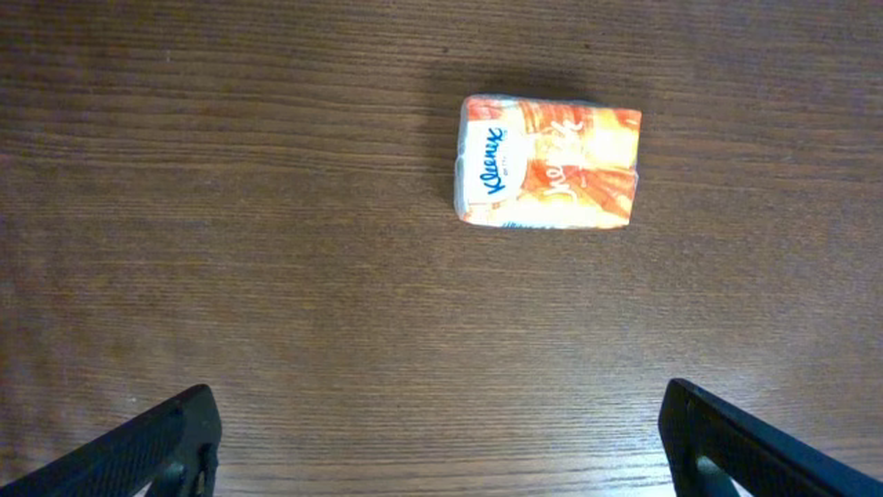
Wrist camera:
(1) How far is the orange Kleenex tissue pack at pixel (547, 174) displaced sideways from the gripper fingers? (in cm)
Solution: Roughly 4.4 cm to the right.
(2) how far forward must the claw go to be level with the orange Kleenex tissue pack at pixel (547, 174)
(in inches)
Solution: 4.4 in along the approach axis.
